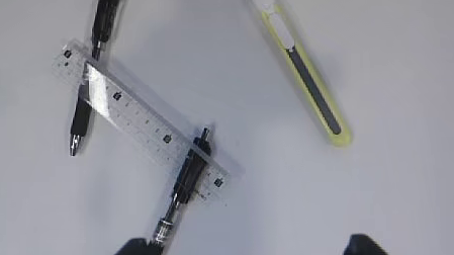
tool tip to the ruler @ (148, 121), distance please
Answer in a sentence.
The ruler @ (148, 121) sits 260 millimetres from the gripper's fingertips.
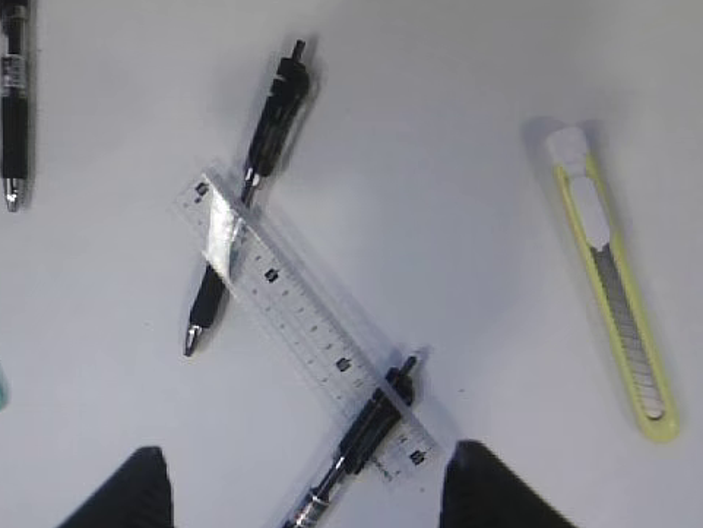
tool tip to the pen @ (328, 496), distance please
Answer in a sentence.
The pen @ (328, 496) sits 203 millimetres from the gripper's fingertips.
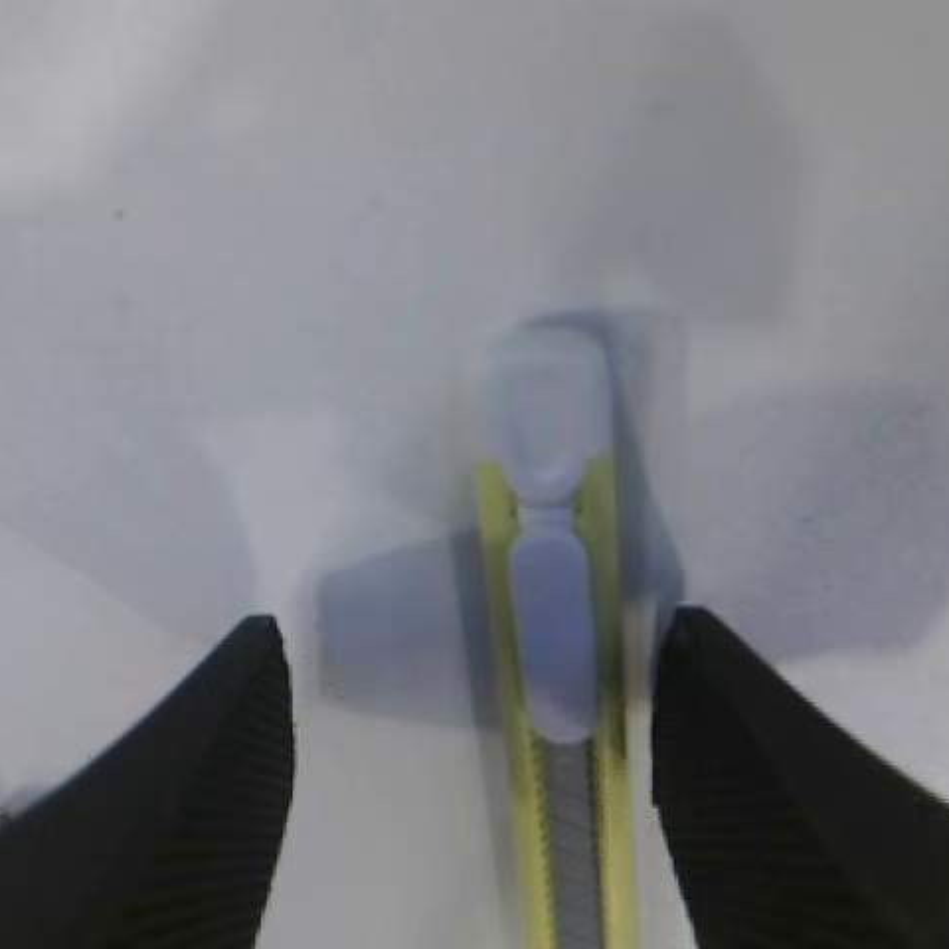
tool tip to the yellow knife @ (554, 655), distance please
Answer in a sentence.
The yellow knife @ (554, 655) sits 14 millimetres from the gripper's fingertips.
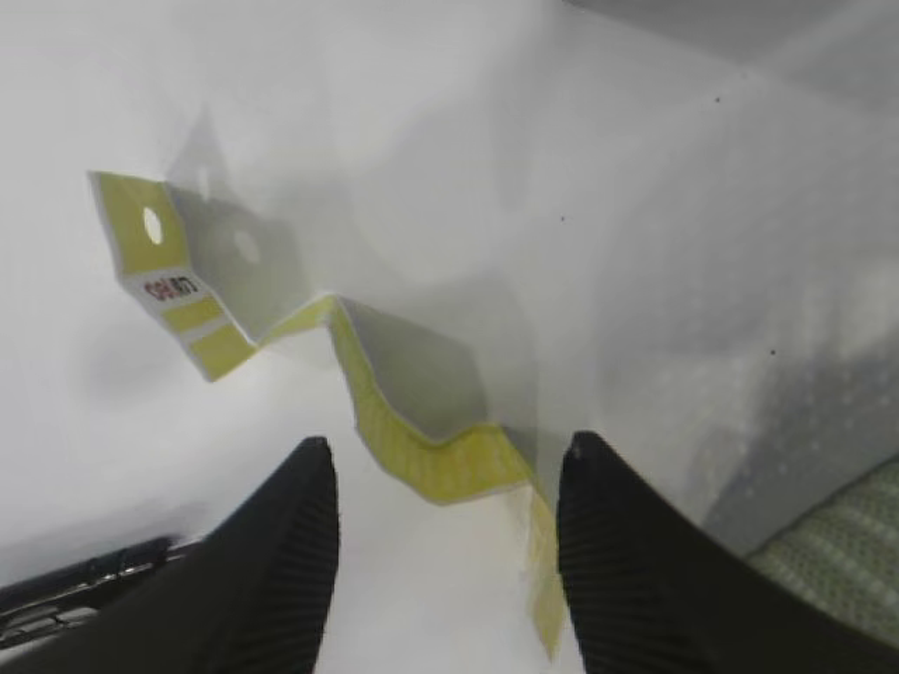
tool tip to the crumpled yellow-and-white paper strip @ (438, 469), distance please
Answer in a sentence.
The crumpled yellow-and-white paper strip @ (438, 469) sits 33 millimetres from the gripper's fingertips.
